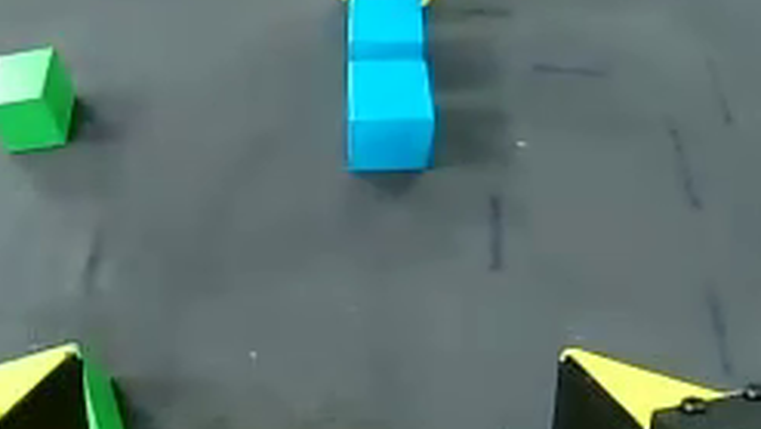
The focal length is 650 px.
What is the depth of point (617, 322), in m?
0.201
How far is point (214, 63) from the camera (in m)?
0.290
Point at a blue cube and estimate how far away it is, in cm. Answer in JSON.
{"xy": [389, 109], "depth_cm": 22.9}
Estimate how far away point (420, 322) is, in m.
0.206
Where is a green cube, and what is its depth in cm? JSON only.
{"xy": [32, 100], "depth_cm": 23.8}
